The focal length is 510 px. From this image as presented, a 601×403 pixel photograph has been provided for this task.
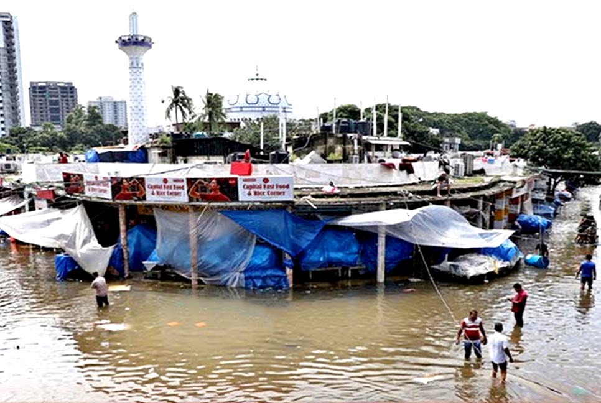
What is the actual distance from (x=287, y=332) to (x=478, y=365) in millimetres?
4384

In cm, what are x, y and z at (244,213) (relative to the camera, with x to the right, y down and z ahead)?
(-172, 37, 1565)

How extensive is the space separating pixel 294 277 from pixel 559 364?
27.4 ft

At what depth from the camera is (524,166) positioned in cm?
3303

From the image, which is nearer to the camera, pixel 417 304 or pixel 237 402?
pixel 237 402

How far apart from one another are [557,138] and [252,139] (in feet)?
81.1

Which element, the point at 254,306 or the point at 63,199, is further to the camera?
the point at 63,199

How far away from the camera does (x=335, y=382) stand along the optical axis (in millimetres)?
9625

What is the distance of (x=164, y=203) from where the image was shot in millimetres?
16094

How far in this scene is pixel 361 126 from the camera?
30.5m

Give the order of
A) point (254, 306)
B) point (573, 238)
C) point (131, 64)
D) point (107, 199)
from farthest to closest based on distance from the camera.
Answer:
point (131, 64) > point (573, 238) > point (107, 199) > point (254, 306)

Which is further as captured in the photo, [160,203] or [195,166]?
[195,166]

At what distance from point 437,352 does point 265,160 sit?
17644mm

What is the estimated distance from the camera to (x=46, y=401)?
9078 millimetres

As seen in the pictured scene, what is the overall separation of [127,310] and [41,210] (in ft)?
25.8

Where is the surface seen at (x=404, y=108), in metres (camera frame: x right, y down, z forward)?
(15.45, -13.88, 76.44)

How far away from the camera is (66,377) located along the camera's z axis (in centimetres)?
1000

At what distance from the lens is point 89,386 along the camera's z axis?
31.6ft

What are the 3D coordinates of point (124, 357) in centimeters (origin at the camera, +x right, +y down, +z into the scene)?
(-377, 333, 1094)

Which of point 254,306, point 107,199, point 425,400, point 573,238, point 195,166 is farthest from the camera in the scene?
point 573,238

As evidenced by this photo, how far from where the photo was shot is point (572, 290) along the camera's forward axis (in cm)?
1597

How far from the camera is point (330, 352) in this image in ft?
36.2

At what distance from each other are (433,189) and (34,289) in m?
14.0
